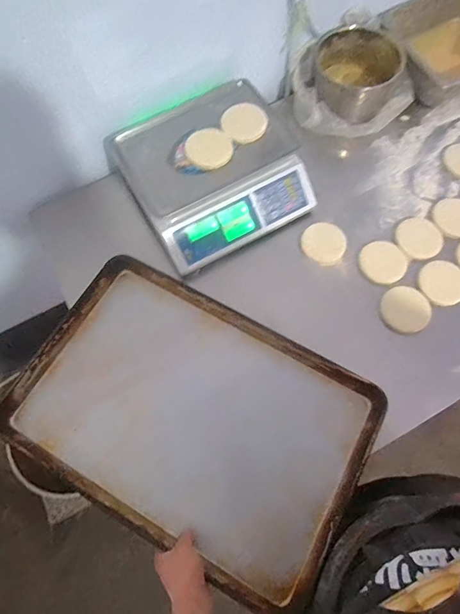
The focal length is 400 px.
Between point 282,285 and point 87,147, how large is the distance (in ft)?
1.946

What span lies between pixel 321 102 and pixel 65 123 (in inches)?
24.13

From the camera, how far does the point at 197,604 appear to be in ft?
1.804

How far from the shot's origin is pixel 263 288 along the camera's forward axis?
0.884m

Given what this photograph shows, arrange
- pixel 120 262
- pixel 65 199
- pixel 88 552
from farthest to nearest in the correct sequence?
pixel 88 552 > pixel 65 199 > pixel 120 262

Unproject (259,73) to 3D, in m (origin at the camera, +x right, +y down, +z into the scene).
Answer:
(0.071, -0.557, 0.953)

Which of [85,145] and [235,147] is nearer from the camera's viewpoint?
[235,147]

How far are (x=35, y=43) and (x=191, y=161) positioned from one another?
1.463ft

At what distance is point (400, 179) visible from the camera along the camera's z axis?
90.8 centimetres

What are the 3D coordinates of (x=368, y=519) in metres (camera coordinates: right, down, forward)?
(0.201, 0.308, 0.579)

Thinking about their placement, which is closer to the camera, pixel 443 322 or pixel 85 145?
pixel 443 322

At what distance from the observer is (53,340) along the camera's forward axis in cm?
78.4

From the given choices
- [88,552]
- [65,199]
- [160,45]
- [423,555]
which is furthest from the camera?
[88,552]

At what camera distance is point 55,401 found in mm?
761

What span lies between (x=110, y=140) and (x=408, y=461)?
1.630 m

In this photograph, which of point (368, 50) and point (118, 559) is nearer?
point (368, 50)

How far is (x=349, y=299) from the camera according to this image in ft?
2.797

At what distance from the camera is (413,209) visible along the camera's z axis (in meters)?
0.872

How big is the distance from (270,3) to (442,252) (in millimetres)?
638

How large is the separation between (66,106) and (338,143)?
642 millimetres

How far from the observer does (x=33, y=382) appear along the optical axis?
2.476ft

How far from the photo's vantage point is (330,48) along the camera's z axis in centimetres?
97.5

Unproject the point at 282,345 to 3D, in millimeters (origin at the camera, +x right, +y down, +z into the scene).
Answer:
(102, 74, 774)
